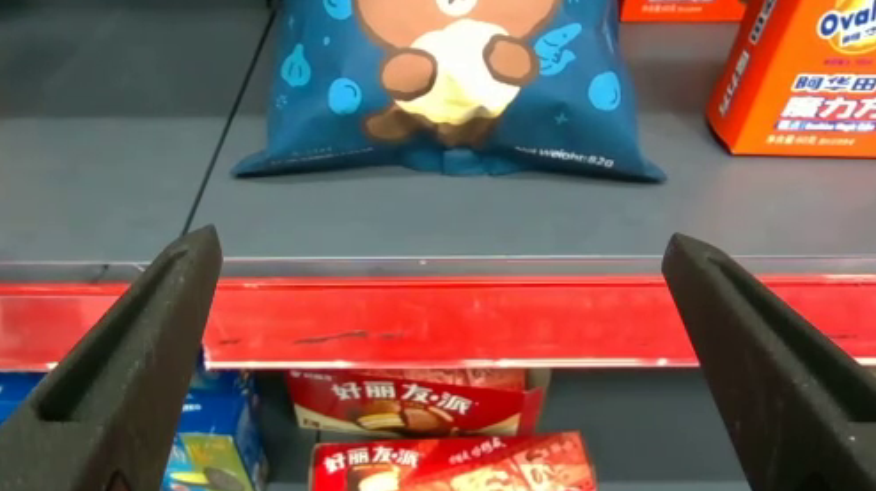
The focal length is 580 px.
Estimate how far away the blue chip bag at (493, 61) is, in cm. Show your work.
Real span ≈ 15.2 cm
Edges: (277, 59), (622, 63)
Span in pixels = √((622 - 277)² + (63 - 59)²) = 345 px
Distance from the camera = focal length · real span / span in pixels = 580 · 15.2 / 345 = 25.6 cm
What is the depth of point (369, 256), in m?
0.25
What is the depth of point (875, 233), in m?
0.25
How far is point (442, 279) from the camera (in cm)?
24.3
